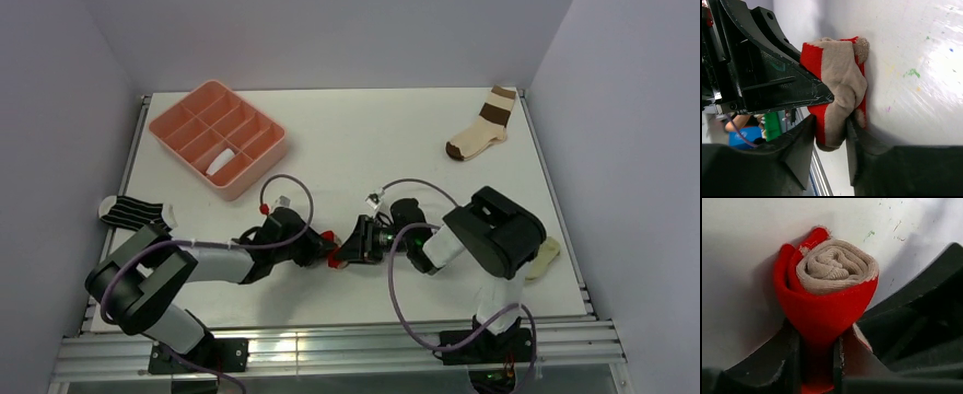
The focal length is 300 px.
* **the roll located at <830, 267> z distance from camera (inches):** 5
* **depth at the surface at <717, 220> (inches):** 4
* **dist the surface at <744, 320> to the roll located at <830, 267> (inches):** 2
